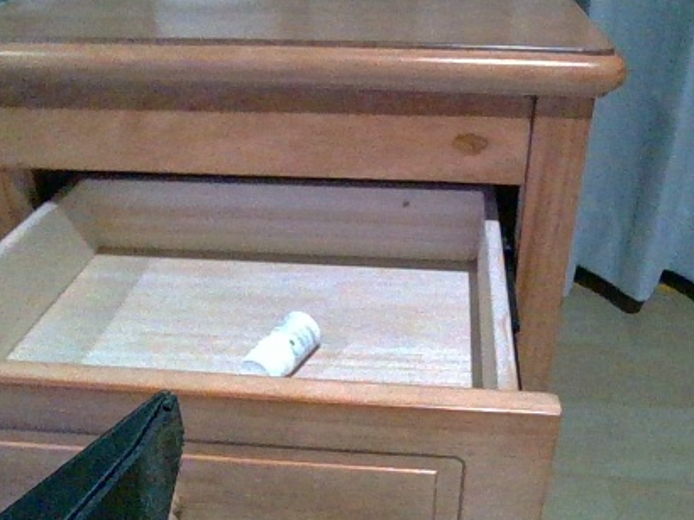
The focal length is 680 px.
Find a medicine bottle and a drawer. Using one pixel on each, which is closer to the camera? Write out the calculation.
Medicine bottle: at (283, 346), depth ≈ 45.5 cm
Drawer: at (346, 437), depth ≈ 30.2 cm
Compare the depths: 30.2 < 45.5
Closer to the camera: drawer
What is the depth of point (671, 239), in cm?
101.2
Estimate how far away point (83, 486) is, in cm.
7.7
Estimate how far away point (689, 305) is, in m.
1.097
